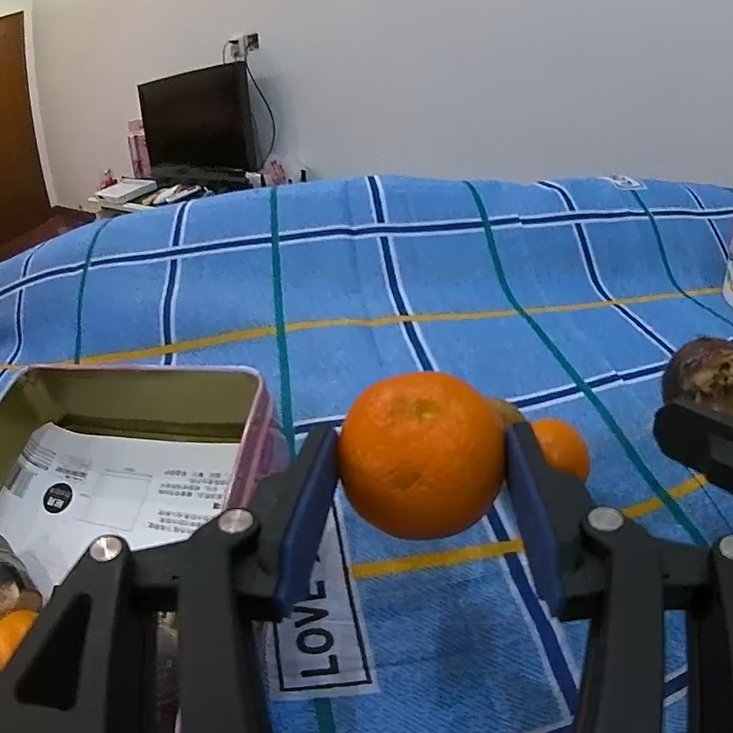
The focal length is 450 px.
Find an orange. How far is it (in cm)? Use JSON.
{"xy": [420, 454], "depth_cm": 10.3}
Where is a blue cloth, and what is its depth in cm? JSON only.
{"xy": [434, 288], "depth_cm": 30.7}
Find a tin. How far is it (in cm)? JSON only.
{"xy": [138, 388], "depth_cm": 18.1}
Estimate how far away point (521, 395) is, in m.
0.230
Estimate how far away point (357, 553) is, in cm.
15.5
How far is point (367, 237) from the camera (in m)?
0.318
